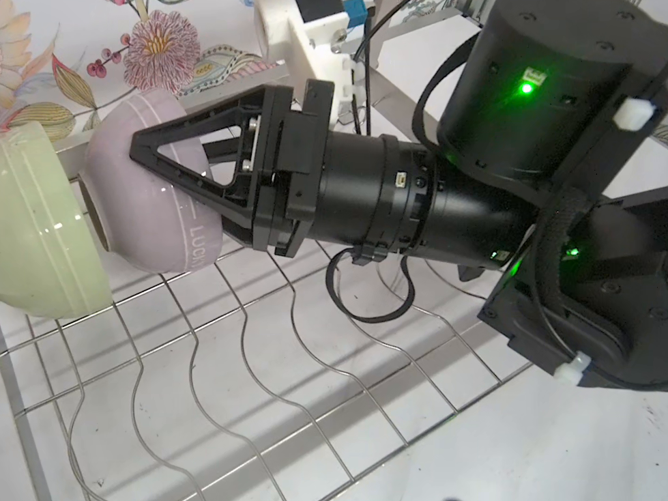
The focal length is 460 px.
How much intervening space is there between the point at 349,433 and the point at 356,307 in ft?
0.30

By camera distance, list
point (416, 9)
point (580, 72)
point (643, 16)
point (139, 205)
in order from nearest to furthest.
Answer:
1. point (580, 72)
2. point (643, 16)
3. point (139, 205)
4. point (416, 9)

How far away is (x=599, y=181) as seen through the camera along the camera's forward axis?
219mm

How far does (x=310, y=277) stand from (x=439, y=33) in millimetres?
409

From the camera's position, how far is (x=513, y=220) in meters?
0.26

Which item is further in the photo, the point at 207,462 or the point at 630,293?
the point at 207,462

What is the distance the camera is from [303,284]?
0.38 metres

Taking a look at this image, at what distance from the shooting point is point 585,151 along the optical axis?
0.21 meters

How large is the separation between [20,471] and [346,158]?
26.1cm

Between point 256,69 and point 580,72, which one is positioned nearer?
point 580,72

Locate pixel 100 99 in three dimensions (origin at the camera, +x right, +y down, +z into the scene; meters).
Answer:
(-0.245, -0.151, 0.446)

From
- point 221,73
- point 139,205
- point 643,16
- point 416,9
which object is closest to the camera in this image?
point 643,16

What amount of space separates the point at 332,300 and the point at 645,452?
0.718ft

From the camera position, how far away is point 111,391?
11.22 inches

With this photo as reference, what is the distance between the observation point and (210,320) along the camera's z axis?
333 millimetres

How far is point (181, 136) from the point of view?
24.0 centimetres

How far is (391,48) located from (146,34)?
30.1 cm

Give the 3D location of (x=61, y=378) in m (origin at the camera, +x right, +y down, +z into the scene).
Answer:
(-0.187, 0.083, 0.281)

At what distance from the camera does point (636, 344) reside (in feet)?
0.76

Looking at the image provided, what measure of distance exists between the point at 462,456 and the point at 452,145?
7.75 inches

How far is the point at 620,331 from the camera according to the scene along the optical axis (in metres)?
0.23

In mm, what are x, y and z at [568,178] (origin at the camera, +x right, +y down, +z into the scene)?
(91, -27, 223)

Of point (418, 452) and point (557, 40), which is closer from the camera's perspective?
point (557, 40)
